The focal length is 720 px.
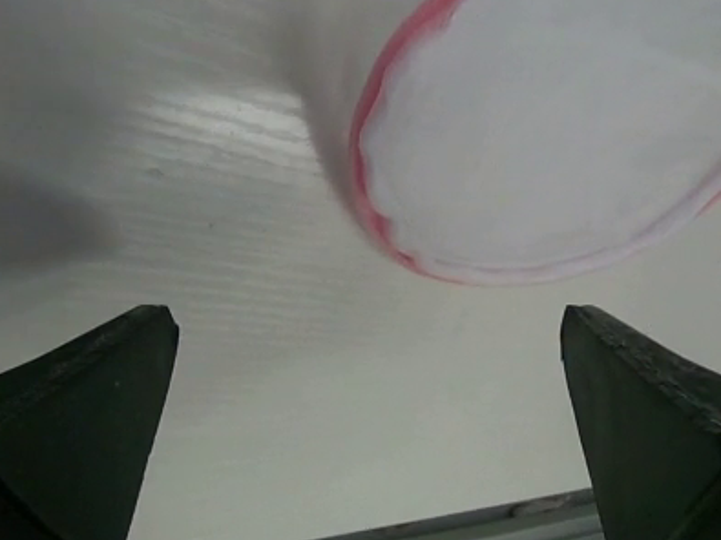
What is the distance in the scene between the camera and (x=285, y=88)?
0.519ft

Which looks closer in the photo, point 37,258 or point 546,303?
point 37,258

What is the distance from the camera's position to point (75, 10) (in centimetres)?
12.9

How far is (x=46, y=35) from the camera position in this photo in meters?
0.129

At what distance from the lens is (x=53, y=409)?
0.102 m

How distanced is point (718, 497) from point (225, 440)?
0.159m

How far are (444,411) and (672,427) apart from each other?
6.94 inches

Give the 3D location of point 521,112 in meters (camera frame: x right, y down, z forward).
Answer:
(0.045, -0.044, 0.198)

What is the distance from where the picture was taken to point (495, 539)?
1.163ft

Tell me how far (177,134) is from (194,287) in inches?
1.63

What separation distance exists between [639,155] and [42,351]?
7.49 inches

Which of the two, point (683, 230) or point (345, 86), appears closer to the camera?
point (345, 86)

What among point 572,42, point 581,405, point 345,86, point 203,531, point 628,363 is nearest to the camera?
point 628,363

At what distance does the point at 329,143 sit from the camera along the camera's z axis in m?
0.173

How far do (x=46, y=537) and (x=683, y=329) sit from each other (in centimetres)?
30.4

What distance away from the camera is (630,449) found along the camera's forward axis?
11.0cm

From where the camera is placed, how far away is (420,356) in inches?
9.43

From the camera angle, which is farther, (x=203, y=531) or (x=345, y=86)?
(x=203, y=531)

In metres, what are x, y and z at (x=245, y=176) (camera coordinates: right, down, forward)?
(-0.026, -0.022, 0.166)

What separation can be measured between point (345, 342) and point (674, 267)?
0.158 meters

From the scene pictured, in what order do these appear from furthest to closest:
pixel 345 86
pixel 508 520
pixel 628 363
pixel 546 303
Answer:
1. pixel 508 520
2. pixel 546 303
3. pixel 345 86
4. pixel 628 363

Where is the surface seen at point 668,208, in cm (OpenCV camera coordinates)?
(11.8, -2.3, 26.6)

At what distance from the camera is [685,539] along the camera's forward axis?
9.0cm
